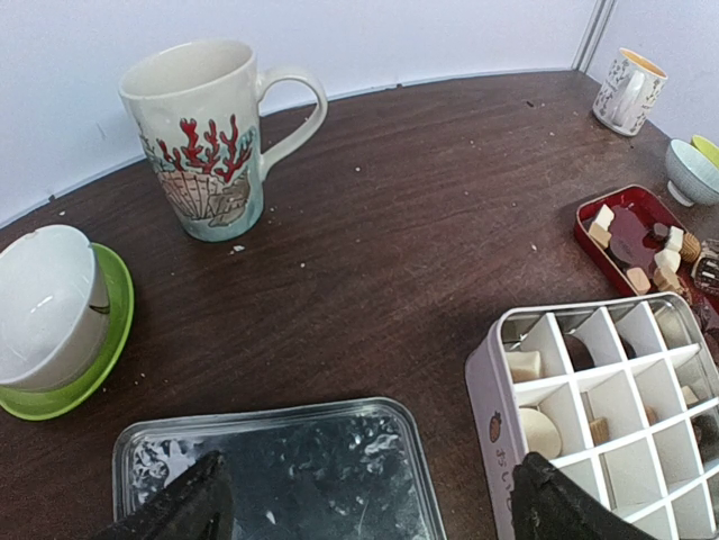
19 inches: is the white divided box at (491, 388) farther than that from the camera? No
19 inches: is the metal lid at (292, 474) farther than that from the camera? No
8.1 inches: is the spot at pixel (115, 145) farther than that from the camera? Yes
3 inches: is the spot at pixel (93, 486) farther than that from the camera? Yes
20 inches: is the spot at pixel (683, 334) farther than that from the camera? No
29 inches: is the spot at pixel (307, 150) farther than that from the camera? No
